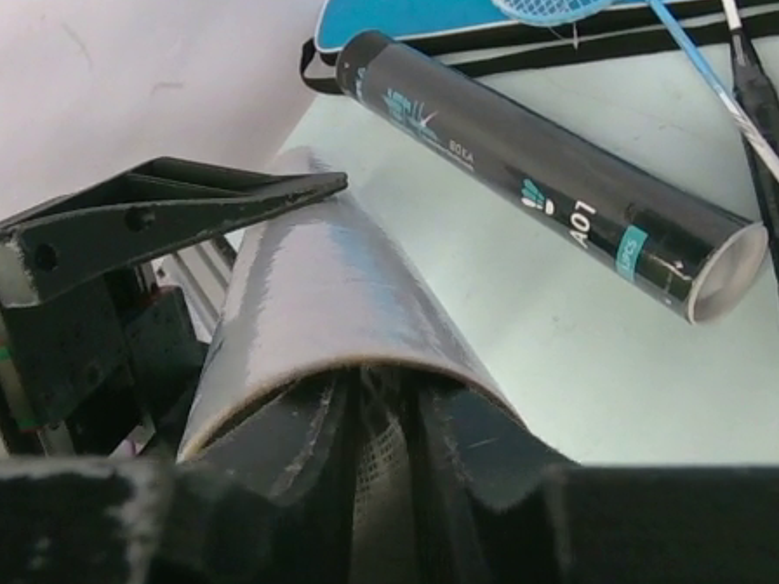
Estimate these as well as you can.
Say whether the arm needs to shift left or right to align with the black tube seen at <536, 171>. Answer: To bring the tool in line with the black tube seen at <536, 171>, nudge it right.
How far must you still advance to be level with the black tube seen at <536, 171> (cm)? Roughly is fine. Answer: Looking down the gripper's axis, the fingertips are behind the black tube seen at <536, 171> by 25 cm.
